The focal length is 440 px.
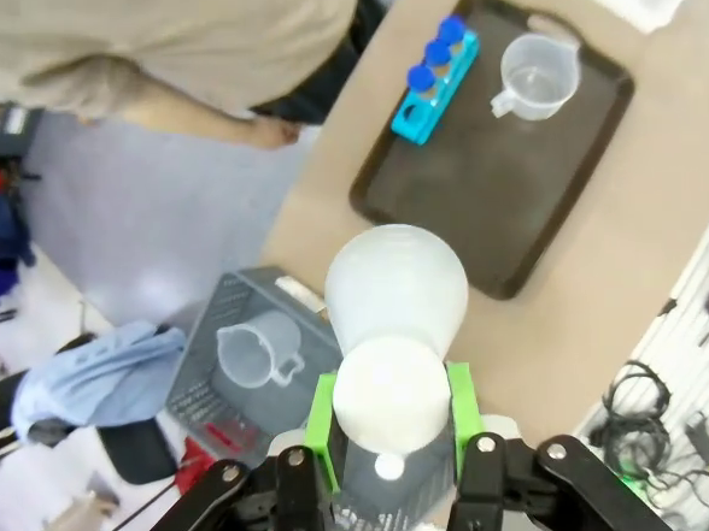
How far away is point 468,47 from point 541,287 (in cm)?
35.7

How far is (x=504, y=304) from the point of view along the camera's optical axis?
2.046ft

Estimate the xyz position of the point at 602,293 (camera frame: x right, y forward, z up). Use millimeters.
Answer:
(367, 577, -39)

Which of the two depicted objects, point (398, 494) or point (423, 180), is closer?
point (423, 180)

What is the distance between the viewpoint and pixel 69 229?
6.895 feet

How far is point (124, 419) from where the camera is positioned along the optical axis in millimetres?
1444

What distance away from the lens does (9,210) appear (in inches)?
80.58

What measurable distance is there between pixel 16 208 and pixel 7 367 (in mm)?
1280

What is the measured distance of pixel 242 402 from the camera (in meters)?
0.77

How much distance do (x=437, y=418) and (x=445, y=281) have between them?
0.09m

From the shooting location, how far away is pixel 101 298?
2075mm

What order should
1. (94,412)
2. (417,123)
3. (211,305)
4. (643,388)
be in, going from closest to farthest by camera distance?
(417,123)
(211,305)
(643,388)
(94,412)

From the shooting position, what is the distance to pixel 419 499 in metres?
0.64

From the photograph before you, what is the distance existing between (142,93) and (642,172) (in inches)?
28.77

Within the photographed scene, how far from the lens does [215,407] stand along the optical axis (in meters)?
0.75

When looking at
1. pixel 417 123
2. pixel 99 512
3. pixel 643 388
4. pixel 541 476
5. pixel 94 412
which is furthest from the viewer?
pixel 99 512

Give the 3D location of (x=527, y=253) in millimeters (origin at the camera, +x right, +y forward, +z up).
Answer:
(249, 599, 18)

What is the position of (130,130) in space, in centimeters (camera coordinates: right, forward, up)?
(-109.1, 188.0, 66.4)

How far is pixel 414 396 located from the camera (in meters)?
0.12

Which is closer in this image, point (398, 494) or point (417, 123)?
point (417, 123)

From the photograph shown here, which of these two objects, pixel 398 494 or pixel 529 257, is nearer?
pixel 529 257

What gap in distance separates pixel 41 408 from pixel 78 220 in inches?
45.98

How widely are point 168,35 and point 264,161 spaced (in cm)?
126.9
